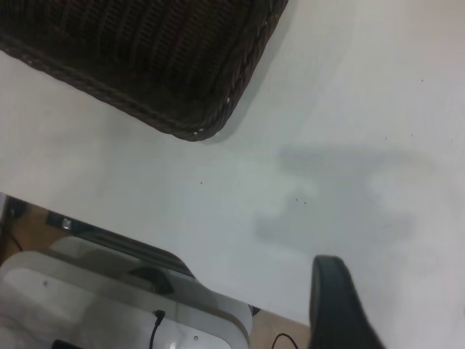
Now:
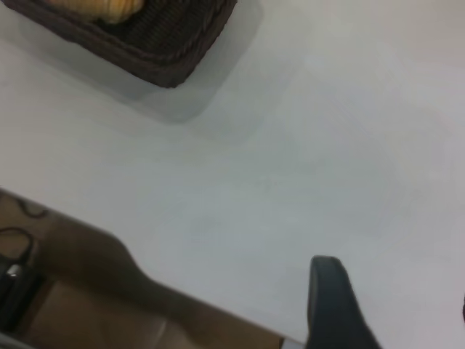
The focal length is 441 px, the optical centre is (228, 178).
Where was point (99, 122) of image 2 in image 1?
[144, 148]
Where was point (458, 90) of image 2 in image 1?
out of view
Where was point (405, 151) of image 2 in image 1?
[449, 156]
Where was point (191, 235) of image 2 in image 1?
[240, 253]
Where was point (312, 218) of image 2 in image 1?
[349, 231]
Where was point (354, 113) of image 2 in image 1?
[398, 115]
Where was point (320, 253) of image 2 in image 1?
[356, 263]
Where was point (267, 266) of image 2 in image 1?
[309, 277]
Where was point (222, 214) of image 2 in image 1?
[266, 232]
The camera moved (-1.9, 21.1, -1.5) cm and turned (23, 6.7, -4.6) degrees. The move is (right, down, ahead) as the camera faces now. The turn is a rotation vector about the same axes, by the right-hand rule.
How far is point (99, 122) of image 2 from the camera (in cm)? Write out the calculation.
Match in image 1: (144, 148)
Lens distortion: small
Without the rotation = (144, 148) rotated by (-23, -6.7, 4.6) degrees = (78, 323)
Disparity in y = 323 − 122 = 201 px
Pixels from centre = 323 − 178 = 145 px
Depth = (focal length × move down − pixels from centre × move ahead) ÷ disparity = (441 × 21.1 − 145 × (-1.5)) ÷ 201 = (9305.1 − (-217.5)) ÷ 201 = 9522.6 ÷ 201 = 47.4 cm
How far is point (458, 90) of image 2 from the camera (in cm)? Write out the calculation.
Match in image 1: out of view, so can't triangulate
Depth ≈ 50.5 cm
